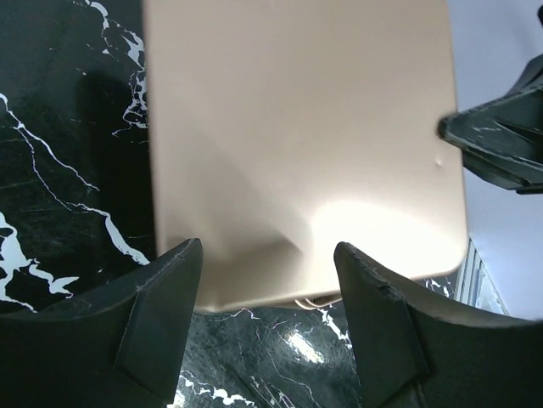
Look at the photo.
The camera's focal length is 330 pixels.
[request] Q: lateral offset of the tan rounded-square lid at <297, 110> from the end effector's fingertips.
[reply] 14 mm to the right
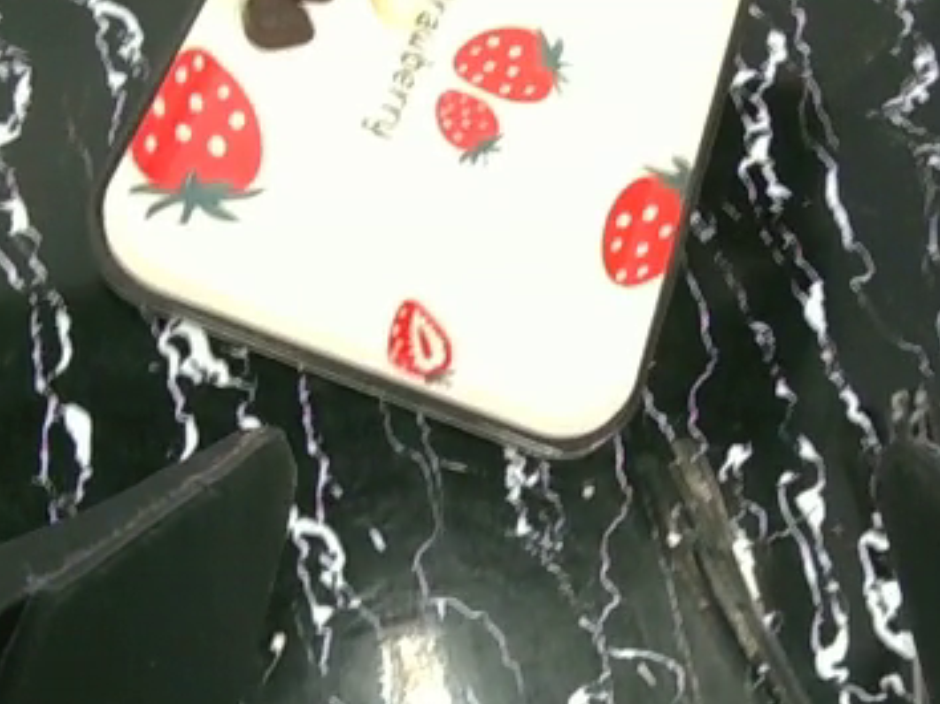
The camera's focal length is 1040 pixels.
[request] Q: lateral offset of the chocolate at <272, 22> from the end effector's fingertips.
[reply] 159 mm to the left
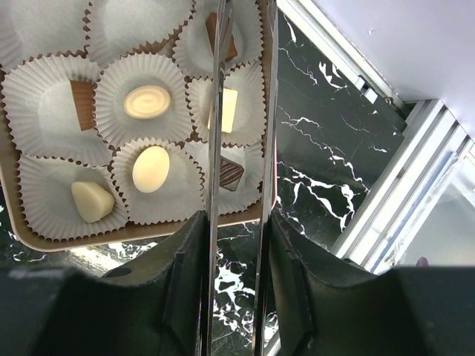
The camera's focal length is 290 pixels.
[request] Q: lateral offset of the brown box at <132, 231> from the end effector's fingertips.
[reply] 82 mm to the left
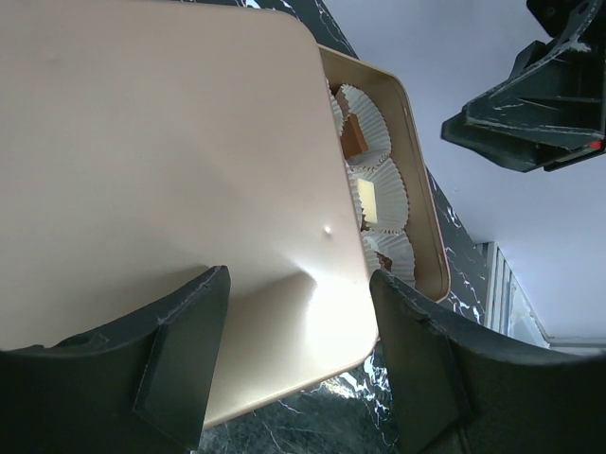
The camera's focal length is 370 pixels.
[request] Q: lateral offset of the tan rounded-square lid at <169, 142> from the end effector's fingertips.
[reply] 52 mm to the left
